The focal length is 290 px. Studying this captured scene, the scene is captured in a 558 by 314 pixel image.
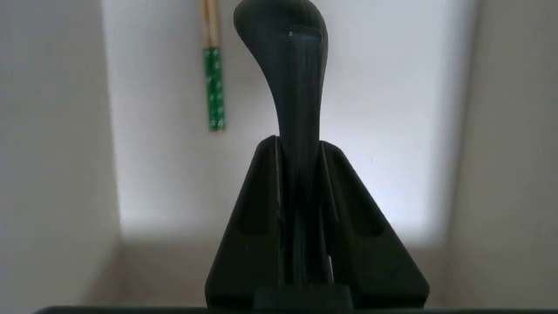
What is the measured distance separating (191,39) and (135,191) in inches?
6.09

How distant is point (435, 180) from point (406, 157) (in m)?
0.04

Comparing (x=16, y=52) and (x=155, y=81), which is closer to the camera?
(x=16, y=52)

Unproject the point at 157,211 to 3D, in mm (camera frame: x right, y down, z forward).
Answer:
(-121, 55, 285)

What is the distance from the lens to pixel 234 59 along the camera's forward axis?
0.25 meters

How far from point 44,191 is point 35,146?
0.110ft

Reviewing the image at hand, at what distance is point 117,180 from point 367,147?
24.3 cm

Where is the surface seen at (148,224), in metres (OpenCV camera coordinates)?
(-0.131, 0.069, 0.288)

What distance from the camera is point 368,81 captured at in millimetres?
256

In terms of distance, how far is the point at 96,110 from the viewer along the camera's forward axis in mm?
247

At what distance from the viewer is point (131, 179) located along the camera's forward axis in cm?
27.8

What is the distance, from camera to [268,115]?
0.862 feet

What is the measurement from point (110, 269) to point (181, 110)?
168 mm

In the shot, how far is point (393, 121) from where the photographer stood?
26.2 centimetres

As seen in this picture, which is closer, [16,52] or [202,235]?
[16,52]

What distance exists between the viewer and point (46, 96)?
0.661 ft

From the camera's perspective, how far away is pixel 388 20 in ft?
0.80

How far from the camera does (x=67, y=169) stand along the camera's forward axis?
0.22 metres

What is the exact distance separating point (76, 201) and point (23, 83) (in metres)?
0.10

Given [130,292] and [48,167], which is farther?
[130,292]

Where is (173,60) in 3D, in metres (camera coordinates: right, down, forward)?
(-0.094, -0.086, 0.255)
